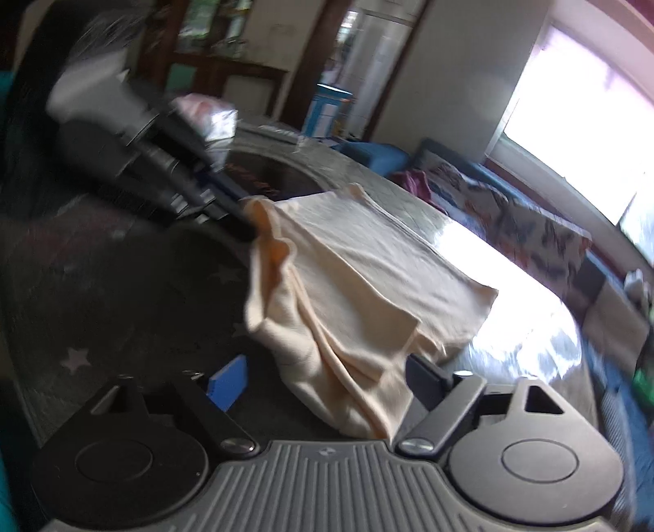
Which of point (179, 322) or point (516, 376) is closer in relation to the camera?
point (179, 322)

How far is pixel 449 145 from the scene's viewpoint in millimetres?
1746

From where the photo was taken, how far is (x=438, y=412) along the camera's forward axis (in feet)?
0.234

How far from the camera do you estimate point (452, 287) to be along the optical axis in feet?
1.092

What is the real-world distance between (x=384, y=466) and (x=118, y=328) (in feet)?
0.645

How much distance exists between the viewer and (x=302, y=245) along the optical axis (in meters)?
0.287

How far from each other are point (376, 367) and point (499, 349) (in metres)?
0.181

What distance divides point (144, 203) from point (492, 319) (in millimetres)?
348

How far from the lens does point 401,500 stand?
0.138ft

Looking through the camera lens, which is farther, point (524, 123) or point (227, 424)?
point (524, 123)

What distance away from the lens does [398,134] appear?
6.117 feet

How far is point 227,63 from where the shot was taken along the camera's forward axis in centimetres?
177.5

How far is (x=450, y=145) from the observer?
1.746m

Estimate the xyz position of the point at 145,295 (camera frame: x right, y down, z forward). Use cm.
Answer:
(-13.8, 1.0, 20.0)

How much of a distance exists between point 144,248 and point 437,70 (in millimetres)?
2091

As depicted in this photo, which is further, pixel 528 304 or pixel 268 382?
pixel 528 304

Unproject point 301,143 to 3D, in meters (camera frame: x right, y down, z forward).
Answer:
(-0.057, -0.307, 0.619)
